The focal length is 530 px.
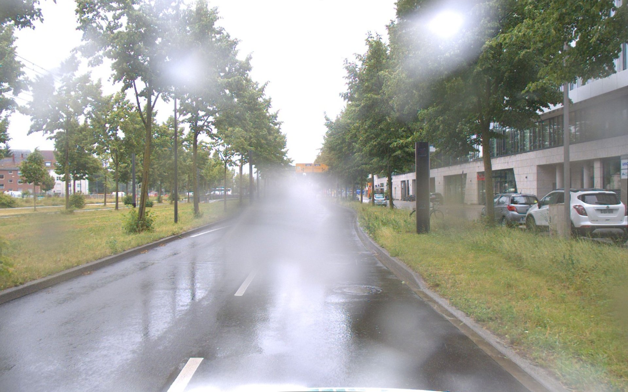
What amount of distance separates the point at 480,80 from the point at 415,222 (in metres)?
5.74

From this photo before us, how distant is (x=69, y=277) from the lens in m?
9.09

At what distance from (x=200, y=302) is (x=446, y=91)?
37.8 feet

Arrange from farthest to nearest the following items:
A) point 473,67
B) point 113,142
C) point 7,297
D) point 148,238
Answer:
point 113,142, point 473,67, point 148,238, point 7,297

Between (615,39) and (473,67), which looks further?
(473,67)

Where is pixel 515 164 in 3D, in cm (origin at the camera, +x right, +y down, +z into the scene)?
(1793, -248, 4821)

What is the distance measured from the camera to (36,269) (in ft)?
28.4

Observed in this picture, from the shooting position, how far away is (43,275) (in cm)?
857

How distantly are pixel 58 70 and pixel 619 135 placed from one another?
124 feet

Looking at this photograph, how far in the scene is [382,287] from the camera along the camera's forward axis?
8.60m

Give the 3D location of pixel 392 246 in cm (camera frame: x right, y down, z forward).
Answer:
(189, 130, 1348)

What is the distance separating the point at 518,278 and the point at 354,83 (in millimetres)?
19811

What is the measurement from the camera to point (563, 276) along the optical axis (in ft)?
27.6

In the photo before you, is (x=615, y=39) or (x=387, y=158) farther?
(x=387, y=158)

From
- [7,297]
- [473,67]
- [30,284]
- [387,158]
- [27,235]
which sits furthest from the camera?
[387,158]

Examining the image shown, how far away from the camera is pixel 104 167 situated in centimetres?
6783

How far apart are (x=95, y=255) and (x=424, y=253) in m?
6.90

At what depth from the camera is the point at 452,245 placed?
13.2 m

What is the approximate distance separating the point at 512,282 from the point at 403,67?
9.00 m

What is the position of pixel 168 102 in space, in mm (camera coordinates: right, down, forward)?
(-5636, -3237, 19812)

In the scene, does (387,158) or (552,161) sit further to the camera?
(552,161)

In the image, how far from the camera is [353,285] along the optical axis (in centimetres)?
882

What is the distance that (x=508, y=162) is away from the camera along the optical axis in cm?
4997
